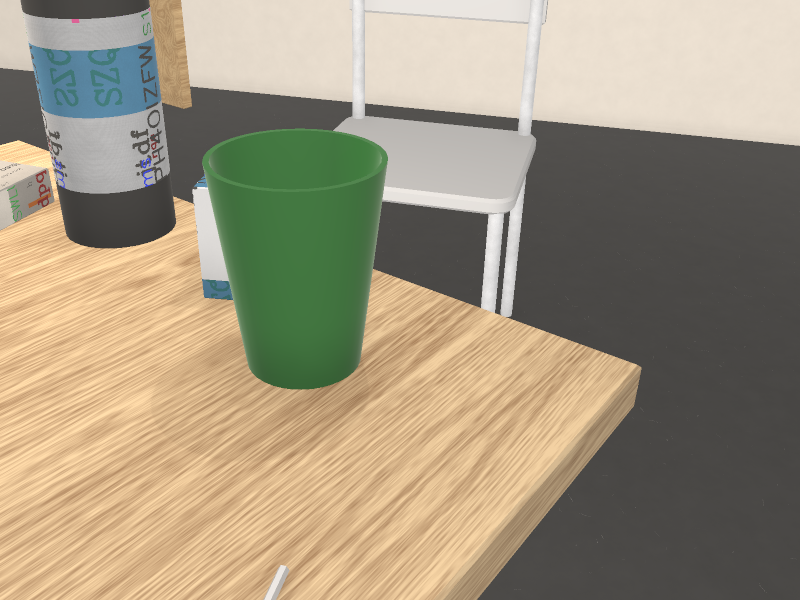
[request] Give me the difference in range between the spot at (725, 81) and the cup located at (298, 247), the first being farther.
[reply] My estimate is 281cm.
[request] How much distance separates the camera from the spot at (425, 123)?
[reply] Roughly 185cm.
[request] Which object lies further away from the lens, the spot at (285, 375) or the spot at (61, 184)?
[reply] the spot at (61, 184)
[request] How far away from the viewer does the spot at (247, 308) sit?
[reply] It's roughly 40cm from the lens.
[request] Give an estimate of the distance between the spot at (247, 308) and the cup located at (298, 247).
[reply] Roughly 5cm.
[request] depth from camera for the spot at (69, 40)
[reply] I'd estimate 49cm.
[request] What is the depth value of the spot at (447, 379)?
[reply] 43cm from the camera.
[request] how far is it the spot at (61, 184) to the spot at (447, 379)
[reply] About 30cm.
